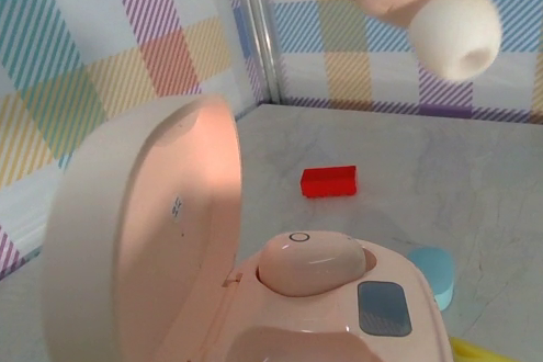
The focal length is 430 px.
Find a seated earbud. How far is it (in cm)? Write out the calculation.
Position in the image: (312, 262)
Opposite edges: (259, 264), (365, 264)
Apparent span = 365 - 259 = 106 px
True span ≈ 2.0 cm
Distance = focal length * true span / apparent span = 430 * 2.0 / 106 = 8.1 cm
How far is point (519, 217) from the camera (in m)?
0.426
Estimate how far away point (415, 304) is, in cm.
7.4
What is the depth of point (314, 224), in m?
0.466
